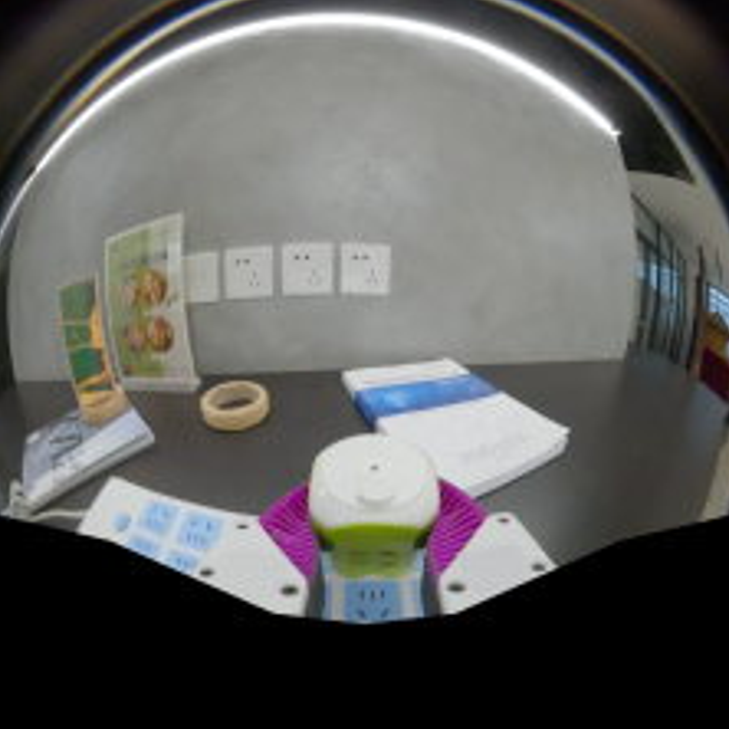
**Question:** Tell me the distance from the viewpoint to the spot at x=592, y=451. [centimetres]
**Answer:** Somewhere near 28.4 centimetres.

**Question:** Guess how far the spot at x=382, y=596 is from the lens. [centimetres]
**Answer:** The depth is 13.5 centimetres.

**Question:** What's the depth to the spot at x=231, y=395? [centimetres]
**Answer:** Maybe 42.1 centimetres.

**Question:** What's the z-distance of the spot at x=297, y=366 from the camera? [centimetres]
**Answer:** About 54.4 centimetres.

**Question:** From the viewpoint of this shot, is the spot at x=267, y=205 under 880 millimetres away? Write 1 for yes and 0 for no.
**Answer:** 1

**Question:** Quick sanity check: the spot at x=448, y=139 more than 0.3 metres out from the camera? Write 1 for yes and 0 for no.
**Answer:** 1

